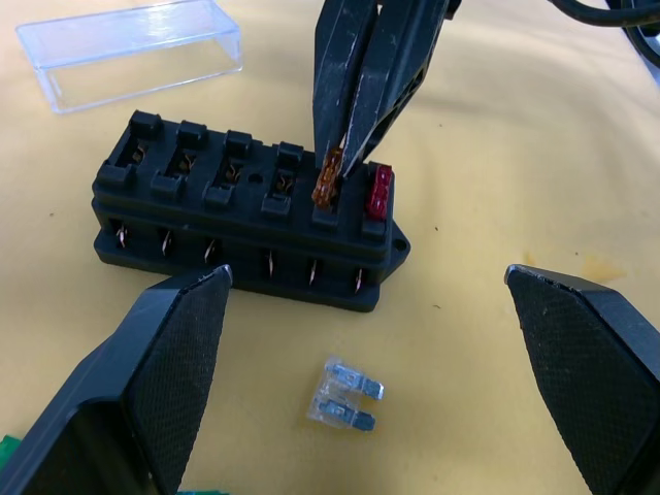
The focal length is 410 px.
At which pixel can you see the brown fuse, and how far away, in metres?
(328, 180), 0.124 metres

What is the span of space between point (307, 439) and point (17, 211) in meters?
0.135

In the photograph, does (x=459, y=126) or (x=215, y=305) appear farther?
(x=459, y=126)

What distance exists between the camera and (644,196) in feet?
0.664

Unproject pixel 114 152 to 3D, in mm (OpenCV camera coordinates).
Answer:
(-72, -31, 133)

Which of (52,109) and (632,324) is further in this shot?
(52,109)

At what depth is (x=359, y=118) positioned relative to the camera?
0.369 feet

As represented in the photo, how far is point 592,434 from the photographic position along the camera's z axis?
70 mm

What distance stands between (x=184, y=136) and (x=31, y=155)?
7.8 cm

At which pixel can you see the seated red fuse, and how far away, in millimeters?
(380,191), 131 millimeters

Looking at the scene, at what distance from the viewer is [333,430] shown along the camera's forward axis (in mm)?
118

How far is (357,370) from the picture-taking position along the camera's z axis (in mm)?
128

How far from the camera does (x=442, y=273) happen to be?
156 millimetres

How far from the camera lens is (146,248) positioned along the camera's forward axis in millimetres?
138

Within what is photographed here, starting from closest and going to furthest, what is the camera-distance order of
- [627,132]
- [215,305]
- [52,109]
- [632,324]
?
[632,324], [215,305], [52,109], [627,132]

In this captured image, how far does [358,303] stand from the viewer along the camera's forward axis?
0.450 ft

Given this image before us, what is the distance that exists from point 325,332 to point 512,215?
0.103 metres

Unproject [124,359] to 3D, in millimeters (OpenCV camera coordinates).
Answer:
(-32, 17, 61)

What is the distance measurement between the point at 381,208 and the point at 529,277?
5.0cm
